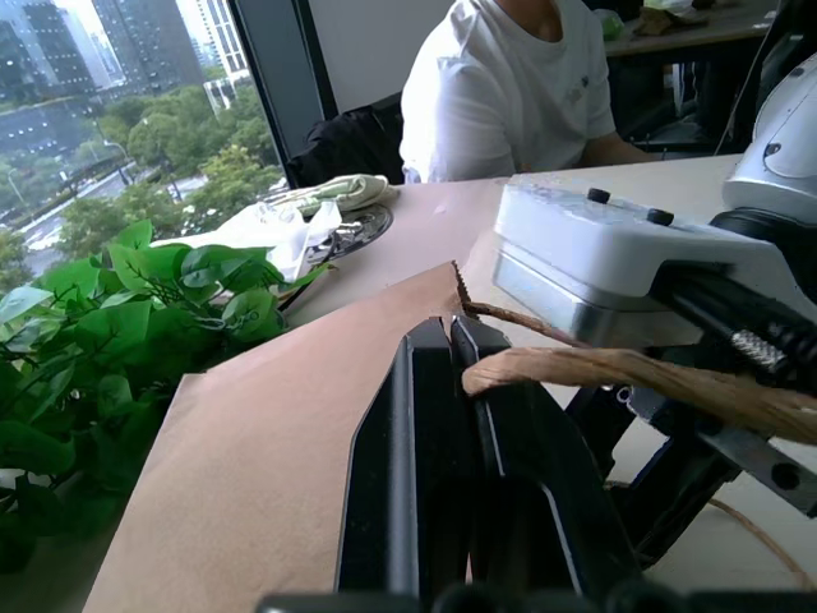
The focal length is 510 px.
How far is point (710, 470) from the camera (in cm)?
13.2
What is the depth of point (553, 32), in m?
0.823
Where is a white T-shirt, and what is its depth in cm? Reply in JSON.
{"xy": [504, 90], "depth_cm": 80.4}
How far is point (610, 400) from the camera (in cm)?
14.6
